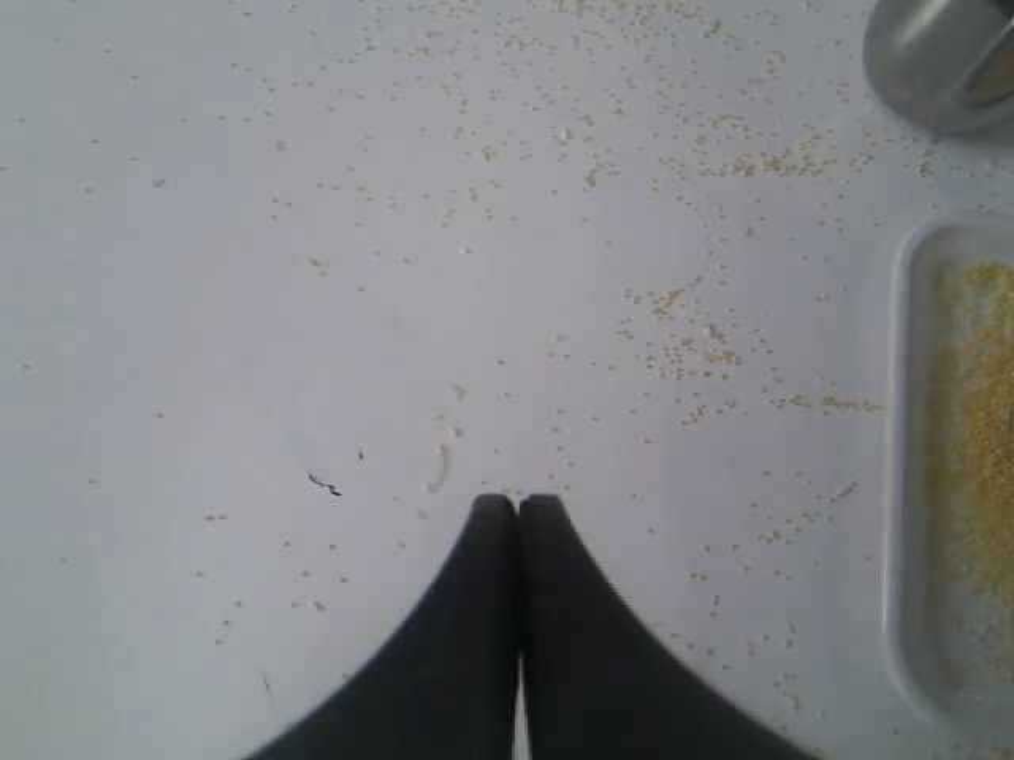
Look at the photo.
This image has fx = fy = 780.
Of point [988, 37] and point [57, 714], point [988, 37] is higher.
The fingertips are 174 millimetres off the table.
